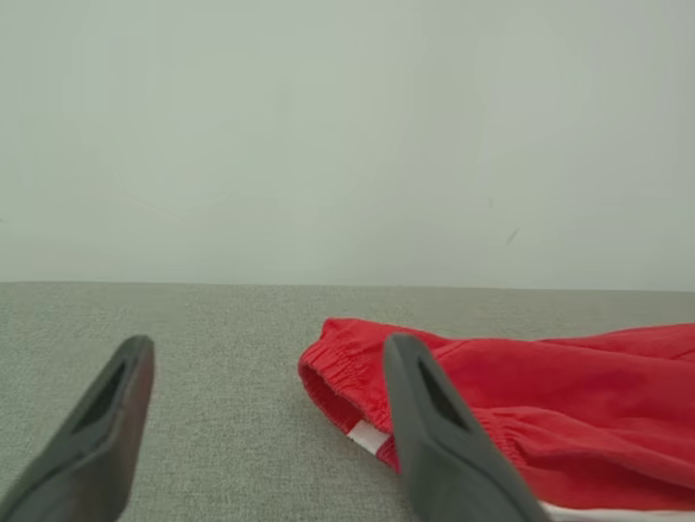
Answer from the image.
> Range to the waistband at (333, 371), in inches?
That's 10.1 inches.
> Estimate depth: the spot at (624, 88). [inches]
Close to 24.9 inches.
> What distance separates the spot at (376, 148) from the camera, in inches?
Depth: 23.9 inches.
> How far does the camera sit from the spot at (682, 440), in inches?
Looks like 8.8 inches.
